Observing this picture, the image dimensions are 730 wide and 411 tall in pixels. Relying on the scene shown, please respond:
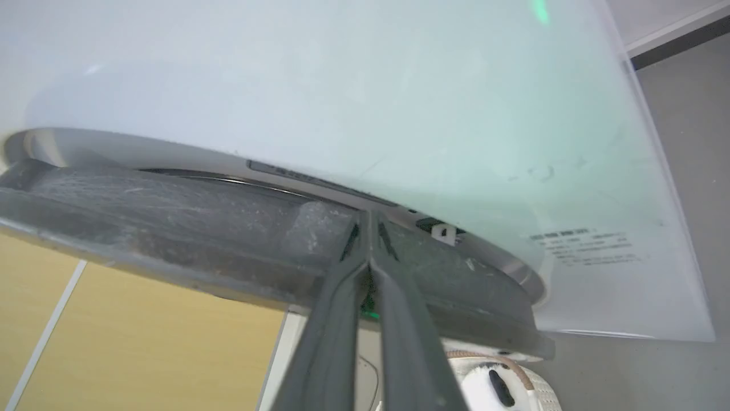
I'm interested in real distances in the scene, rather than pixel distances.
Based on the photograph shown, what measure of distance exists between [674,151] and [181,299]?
1.296 meters

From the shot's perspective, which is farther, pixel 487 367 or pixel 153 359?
pixel 153 359

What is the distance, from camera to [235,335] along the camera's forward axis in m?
0.983

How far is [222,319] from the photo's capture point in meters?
0.978

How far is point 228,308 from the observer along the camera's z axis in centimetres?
99.0

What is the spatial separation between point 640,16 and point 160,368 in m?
1.431

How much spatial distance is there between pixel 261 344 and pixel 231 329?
0.119 meters

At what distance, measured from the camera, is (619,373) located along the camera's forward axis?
40.2 centimetres

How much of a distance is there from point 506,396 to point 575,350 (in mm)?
158

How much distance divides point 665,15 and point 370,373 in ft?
3.312

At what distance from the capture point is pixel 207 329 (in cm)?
94.2

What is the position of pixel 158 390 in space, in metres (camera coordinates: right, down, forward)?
(-0.610, 0.561, 0.807)

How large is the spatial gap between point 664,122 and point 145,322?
1.359 m

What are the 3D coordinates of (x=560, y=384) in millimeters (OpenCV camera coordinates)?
(328, 302, 448)

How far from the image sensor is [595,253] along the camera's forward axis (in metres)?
0.114

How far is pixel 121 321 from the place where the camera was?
80.5cm

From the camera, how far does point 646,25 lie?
466 mm

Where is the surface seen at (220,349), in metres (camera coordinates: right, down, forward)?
(-0.486, 0.503, 0.945)

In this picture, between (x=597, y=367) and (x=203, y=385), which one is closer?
(x=597, y=367)

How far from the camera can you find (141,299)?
84.0cm
